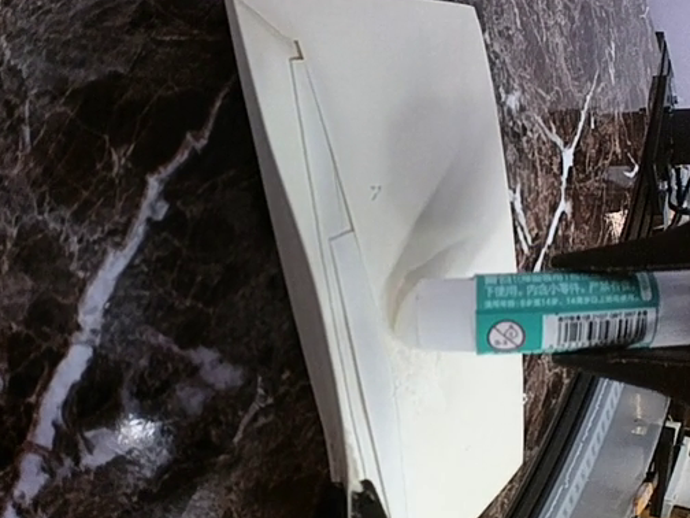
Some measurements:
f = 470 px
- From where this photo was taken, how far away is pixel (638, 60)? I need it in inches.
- 14.6 inches.
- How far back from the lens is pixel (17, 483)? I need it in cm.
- Around 7.2 centimetres.
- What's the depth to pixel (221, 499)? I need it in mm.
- Roughly 106 millimetres from the viewpoint.
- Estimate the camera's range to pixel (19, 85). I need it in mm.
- Looks like 70 millimetres.
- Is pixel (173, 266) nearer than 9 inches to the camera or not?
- Yep
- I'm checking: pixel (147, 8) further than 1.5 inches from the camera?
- Yep
